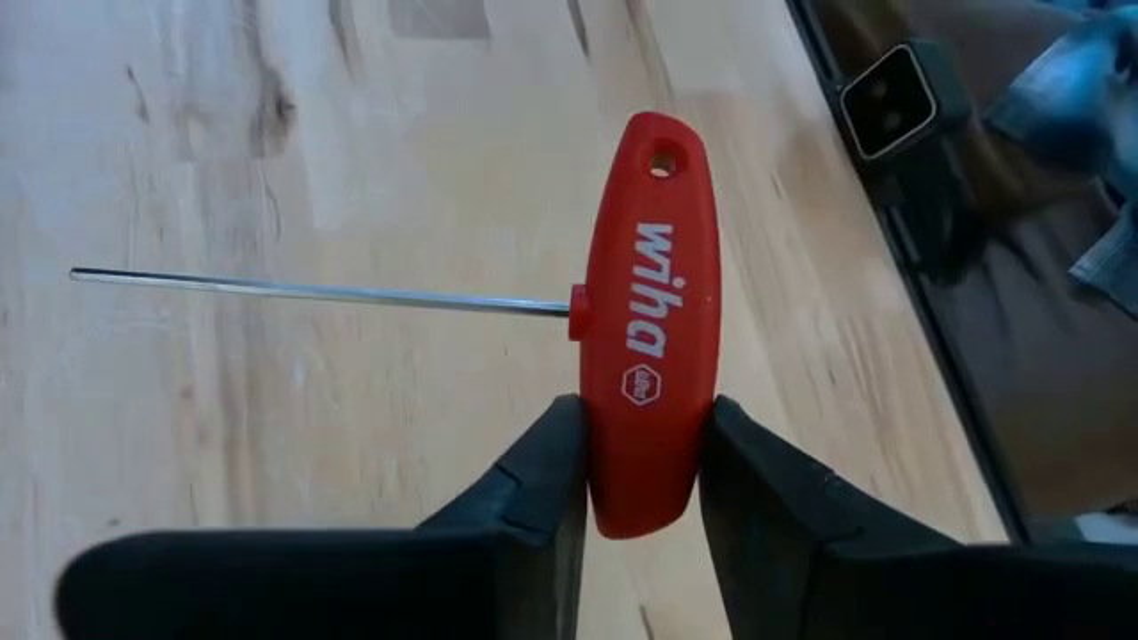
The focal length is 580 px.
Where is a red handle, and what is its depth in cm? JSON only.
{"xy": [646, 299], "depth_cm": 10.0}
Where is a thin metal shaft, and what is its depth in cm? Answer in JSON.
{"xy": [223, 285], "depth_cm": 19.4}
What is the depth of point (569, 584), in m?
0.079
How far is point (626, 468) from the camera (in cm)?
9.9
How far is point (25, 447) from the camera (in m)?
0.169
